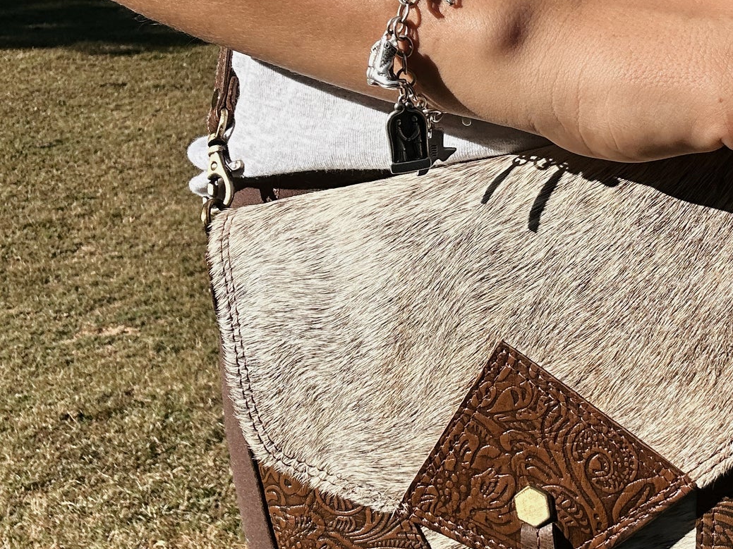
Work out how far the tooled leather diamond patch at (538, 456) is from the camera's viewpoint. ~651 mm.
